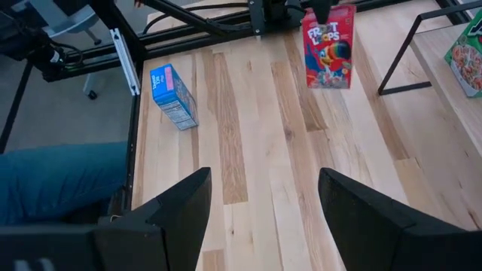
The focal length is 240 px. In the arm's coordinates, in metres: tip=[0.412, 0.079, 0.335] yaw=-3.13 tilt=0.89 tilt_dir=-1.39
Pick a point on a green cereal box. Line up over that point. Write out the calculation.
Green cereal box: pixel (464, 53)
Spot straight below the gripper: (293, 247)
Error right in the picture ≈ 0.232 m
Error up in the picture ≈ 0.199 m
Picture right, in the arm's axes = (cos(yaw), sin(yaw)) = (cos(-3.13), sin(-3.13)) = (-1.000, -0.012)
Picture up, in the arm's axes = (-sin(yaw), cos(yaw)) = (0.012, -1.000)
Move = error right × picture right + error up × picture up = 0.232 × (-1.000, -0.012) + 0.199 × (0.012, -1.000) = (-0.230, -0.202) m
Target = tip + move = (0.412, 0.079) + (-0.230, -0.202) = (0.182, -0.123) m
Distance to move = √((-0.230)² + (-0.202)²) = 0.306 m
Already lined up (within 0.02 m)? 0.306 ≥ 0.02, so no
